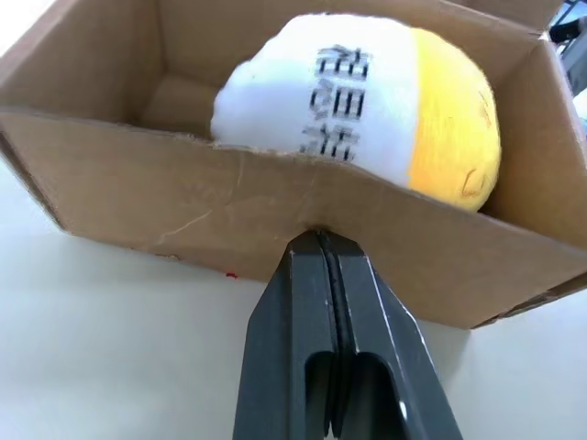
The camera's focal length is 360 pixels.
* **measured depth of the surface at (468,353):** 14.0 centimeters
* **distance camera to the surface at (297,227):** 9.9 centimeters
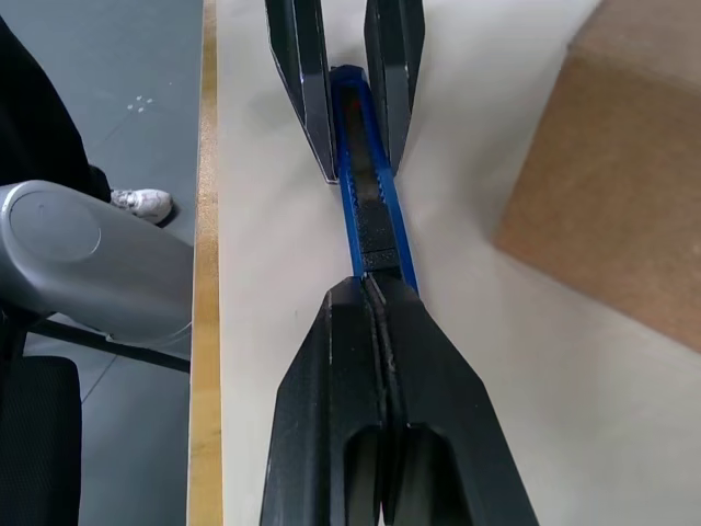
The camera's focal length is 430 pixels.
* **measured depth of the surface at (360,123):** 13.2 centimeters
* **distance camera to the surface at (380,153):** 12.7 centimeters
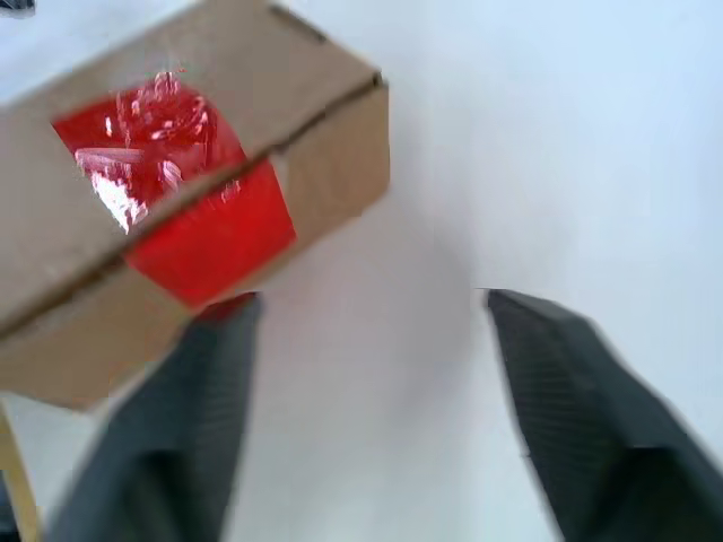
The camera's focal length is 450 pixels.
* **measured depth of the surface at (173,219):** 11.1 centimeters
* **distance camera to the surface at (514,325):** 8.9 centimeters
